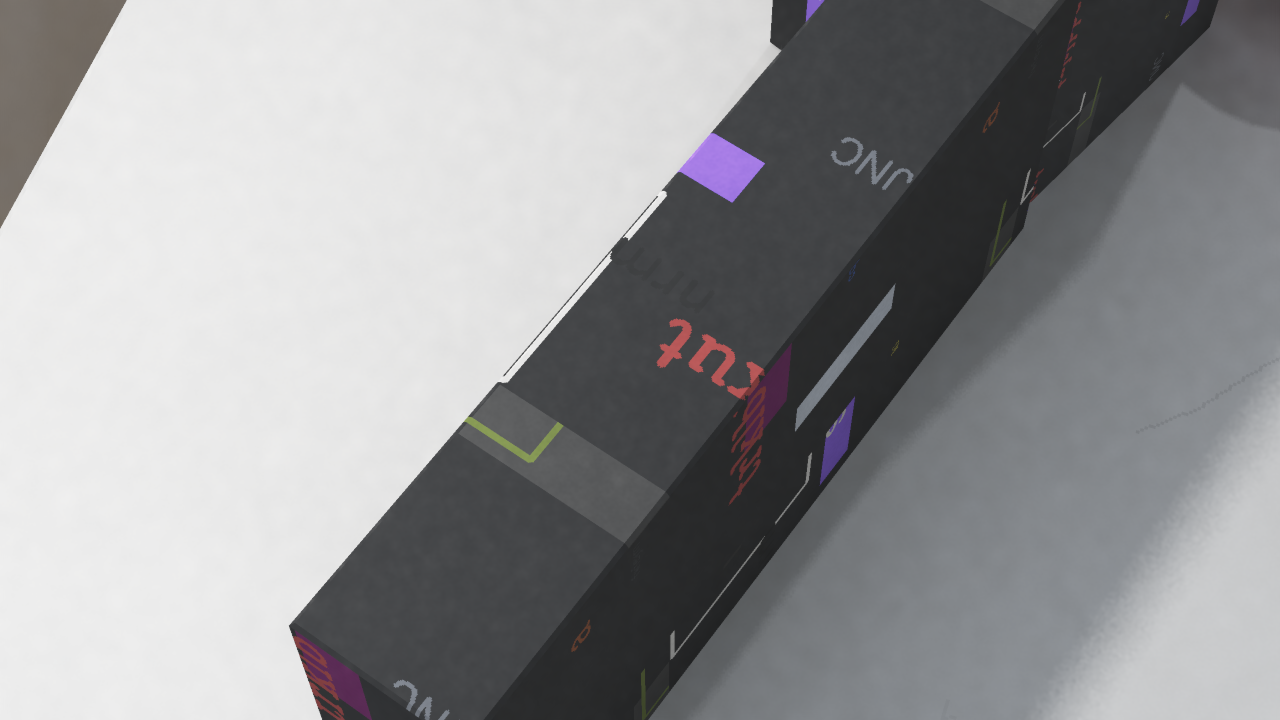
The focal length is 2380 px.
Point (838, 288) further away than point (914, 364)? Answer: no
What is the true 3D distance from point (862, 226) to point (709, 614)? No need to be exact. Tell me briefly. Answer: I get 9 centimeters.
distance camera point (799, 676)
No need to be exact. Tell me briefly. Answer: It's 47 centimeters away.
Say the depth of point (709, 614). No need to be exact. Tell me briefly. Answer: I'd say 46 centimeters.
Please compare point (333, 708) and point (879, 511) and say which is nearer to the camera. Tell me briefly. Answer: It looks like point (333, 708) is nearer.
